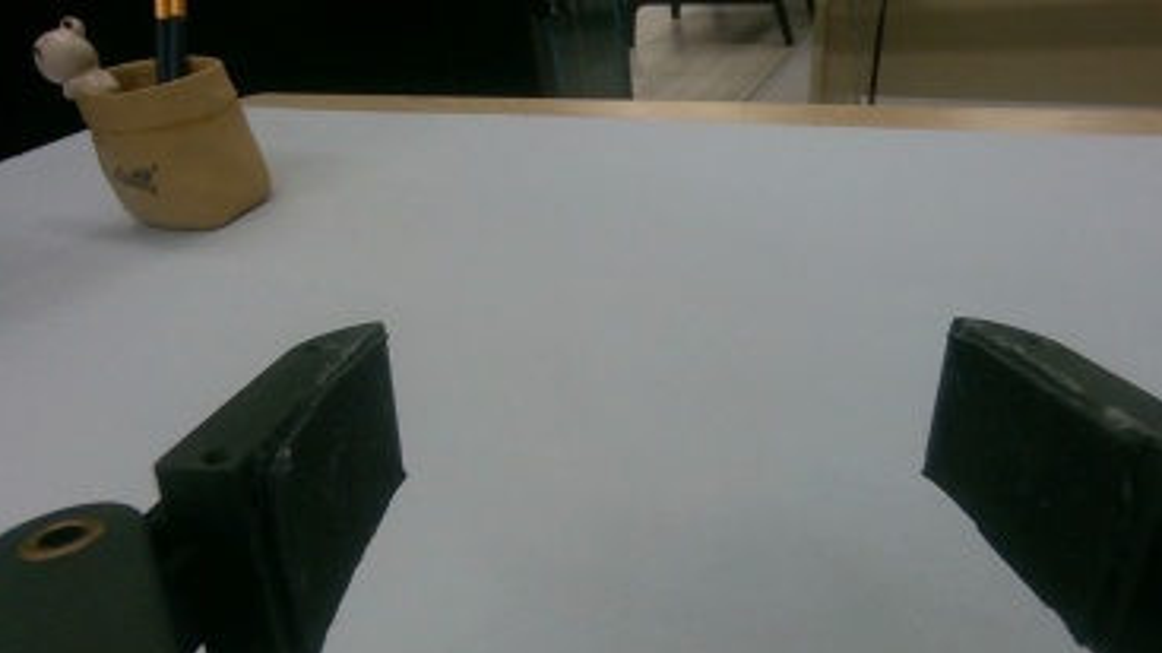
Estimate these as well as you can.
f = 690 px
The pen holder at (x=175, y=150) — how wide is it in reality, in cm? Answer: My estimate is 7.7 centimetres.
